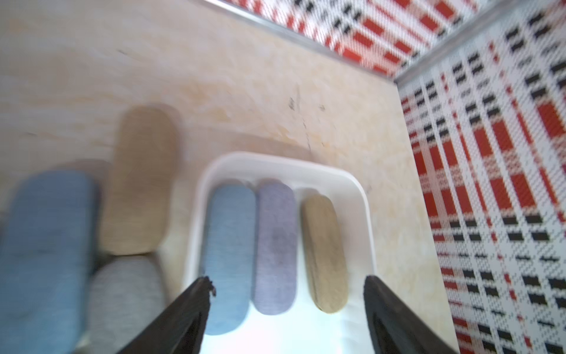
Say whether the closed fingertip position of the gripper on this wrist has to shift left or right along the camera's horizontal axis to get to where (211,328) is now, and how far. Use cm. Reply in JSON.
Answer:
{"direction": "left", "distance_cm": 7.7}

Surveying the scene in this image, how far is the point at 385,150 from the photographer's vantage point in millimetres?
487

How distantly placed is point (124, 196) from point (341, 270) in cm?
28.9

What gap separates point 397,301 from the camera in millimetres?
76

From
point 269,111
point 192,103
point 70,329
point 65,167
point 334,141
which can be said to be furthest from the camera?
point 334,141

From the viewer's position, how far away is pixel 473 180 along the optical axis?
48.2 centimetres

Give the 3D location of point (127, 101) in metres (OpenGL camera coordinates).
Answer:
(-0.202, 0.089, -0.255)

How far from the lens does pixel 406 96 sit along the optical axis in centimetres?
61.8

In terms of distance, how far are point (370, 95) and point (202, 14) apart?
410 millimetres

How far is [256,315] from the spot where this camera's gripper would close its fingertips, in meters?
0.210

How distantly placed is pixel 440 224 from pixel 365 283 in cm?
59.8

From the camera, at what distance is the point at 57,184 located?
184 mm

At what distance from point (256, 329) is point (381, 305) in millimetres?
240

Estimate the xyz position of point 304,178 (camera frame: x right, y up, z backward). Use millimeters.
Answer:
(32, -5, -311)

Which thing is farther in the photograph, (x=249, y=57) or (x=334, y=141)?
(x=334, y=141)

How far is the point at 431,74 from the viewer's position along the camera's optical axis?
1.848 feet

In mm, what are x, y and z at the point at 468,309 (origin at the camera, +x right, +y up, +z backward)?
(449, -306, -482)

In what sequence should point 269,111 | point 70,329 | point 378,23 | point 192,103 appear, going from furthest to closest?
1. point 378,23
2. point 269,111
3. point 192,103
4. point 70,329

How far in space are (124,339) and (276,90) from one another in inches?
14.60

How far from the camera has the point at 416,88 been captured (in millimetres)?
598

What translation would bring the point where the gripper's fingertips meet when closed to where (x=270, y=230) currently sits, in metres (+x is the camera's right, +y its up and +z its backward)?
(-0.019, -0.017, -0.165)

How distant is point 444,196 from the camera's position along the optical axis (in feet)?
1.750

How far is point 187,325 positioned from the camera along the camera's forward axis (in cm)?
7.7

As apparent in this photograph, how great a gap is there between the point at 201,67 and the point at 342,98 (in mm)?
305

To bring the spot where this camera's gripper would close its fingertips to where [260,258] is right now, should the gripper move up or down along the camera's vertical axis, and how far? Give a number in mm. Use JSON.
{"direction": "down", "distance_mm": 47}

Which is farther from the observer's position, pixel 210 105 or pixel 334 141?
pixel 334 141

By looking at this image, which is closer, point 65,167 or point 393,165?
point 65,167
